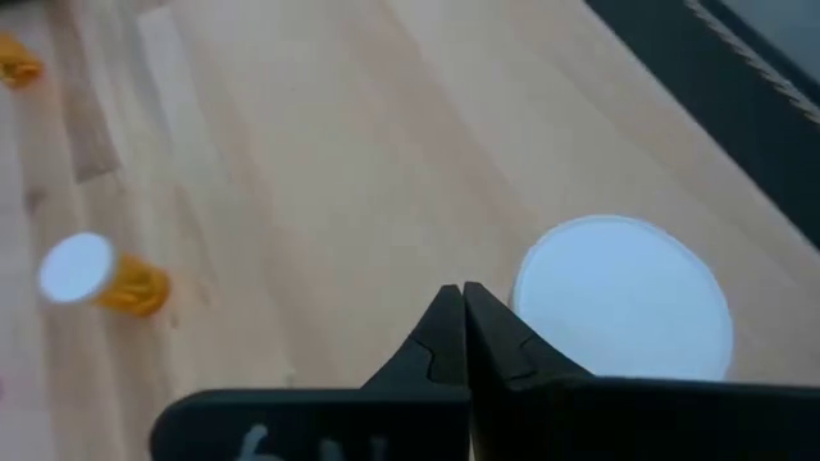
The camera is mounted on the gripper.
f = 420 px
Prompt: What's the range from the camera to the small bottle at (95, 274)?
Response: 0.25 m

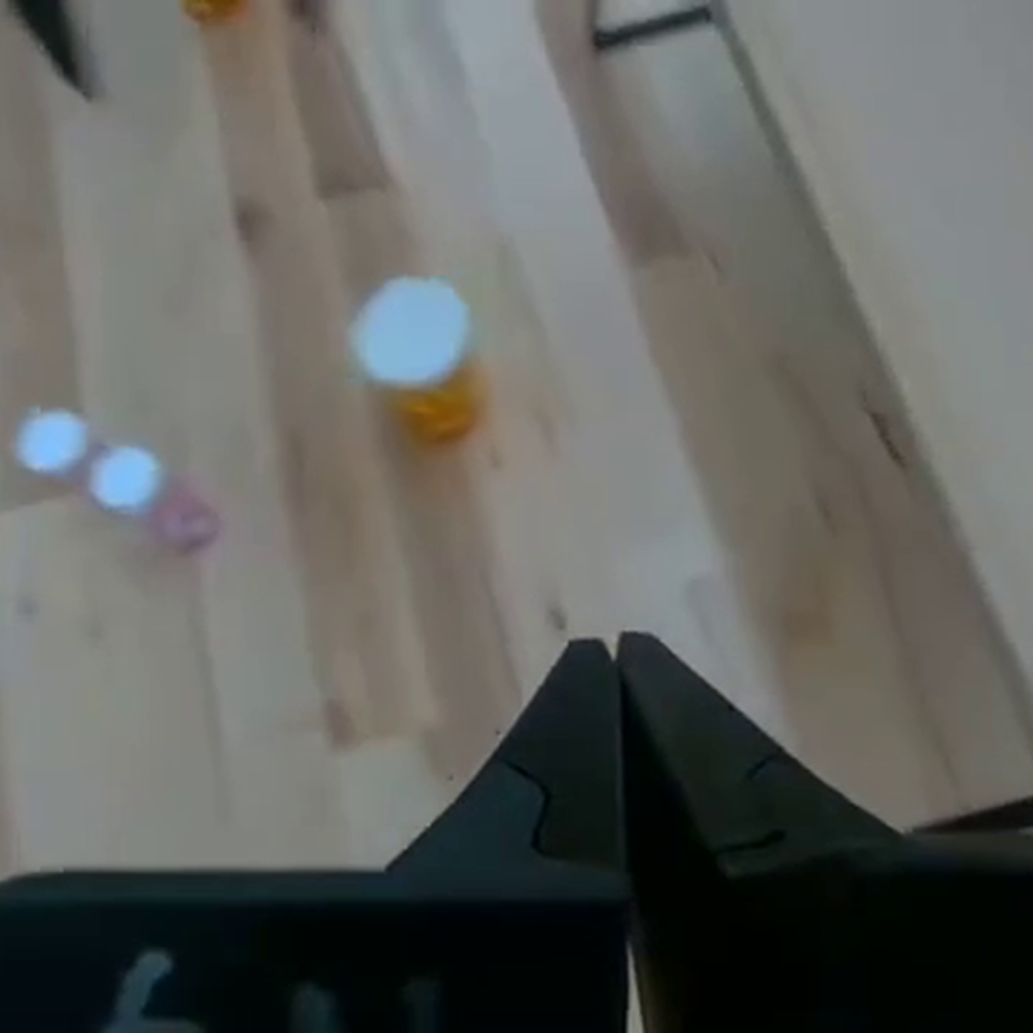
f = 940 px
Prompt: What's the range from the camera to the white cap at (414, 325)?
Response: 0.36 m

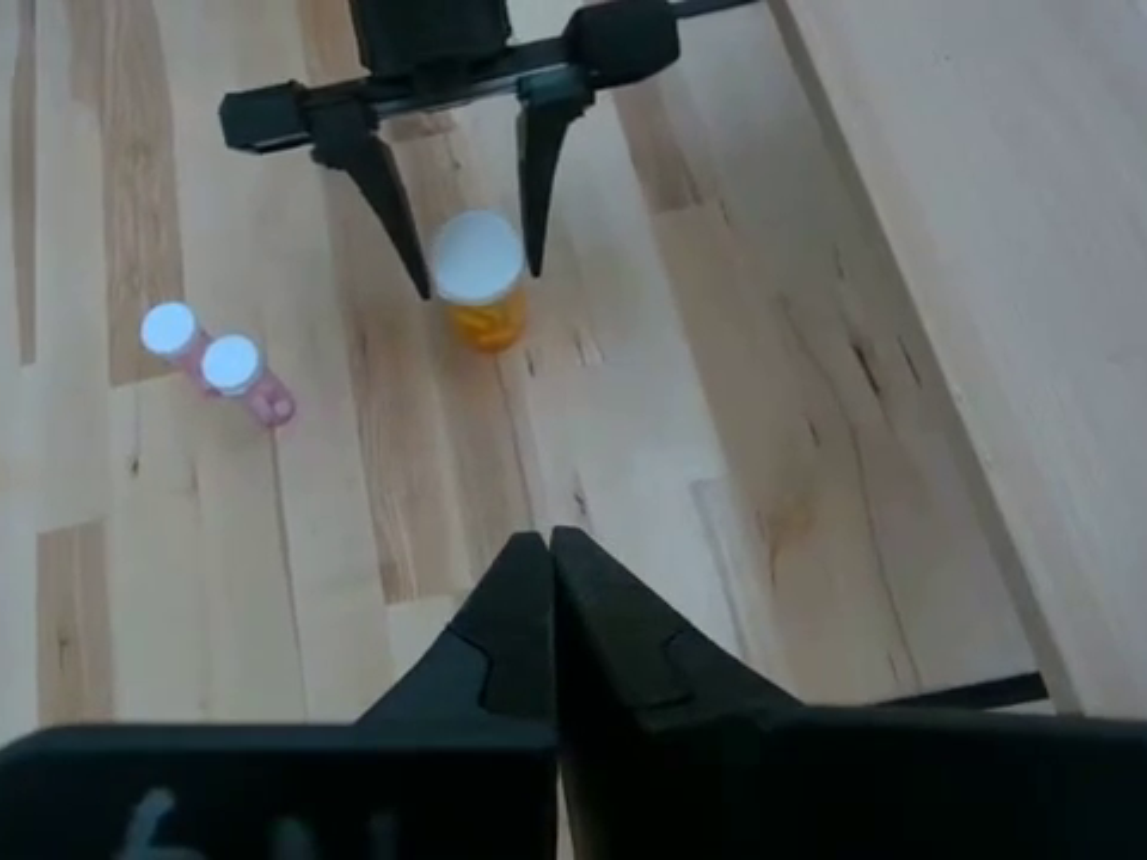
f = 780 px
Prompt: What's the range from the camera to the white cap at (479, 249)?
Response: 0.35 m

